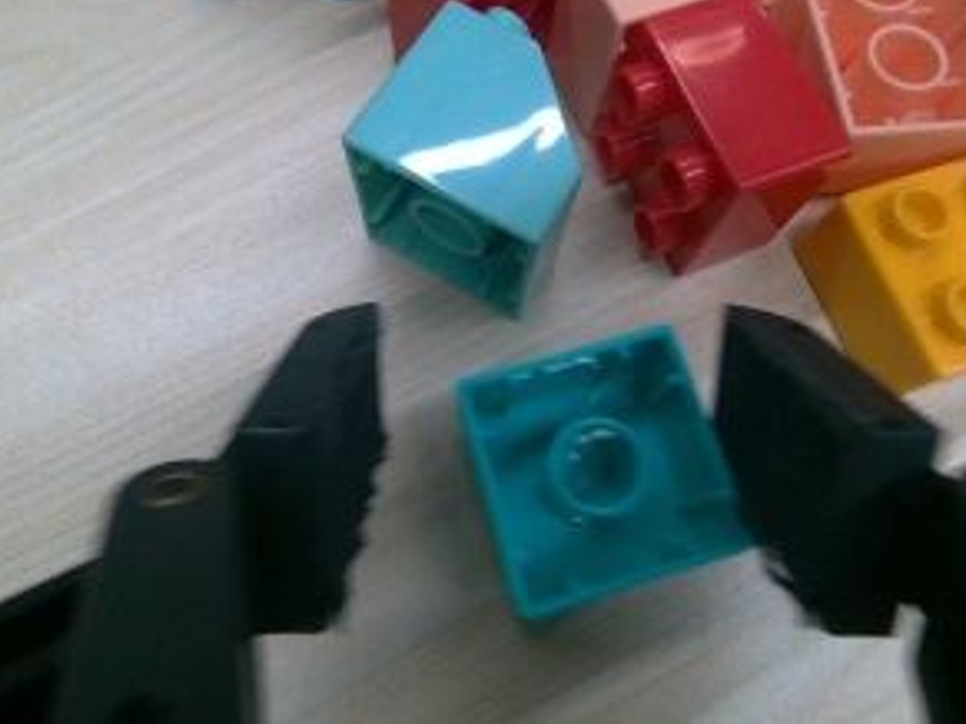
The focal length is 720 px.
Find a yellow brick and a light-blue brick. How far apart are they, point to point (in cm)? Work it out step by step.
Yellow brick: at (954, 260), depth ~ 11.1 cm
Light-blue brick: at (466, 177), depth ~ 9.9 cm
Difference across the image ~ 7.6 cm
Depth difference = 11.1 - 9.9 = 1.2 cm
Straight-line distance = sqrt(difference across the image**2 + depth difference**2) = sqrt(7.6**2 + 1.2**2) = 7.7 cm
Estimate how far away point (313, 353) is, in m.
0.084
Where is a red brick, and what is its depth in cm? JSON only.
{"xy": [731, 117], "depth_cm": 10.4}
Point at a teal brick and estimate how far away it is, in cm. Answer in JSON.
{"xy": [599, 466], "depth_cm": 10.5}
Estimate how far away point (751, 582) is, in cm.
11.3
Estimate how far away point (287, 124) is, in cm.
13.8
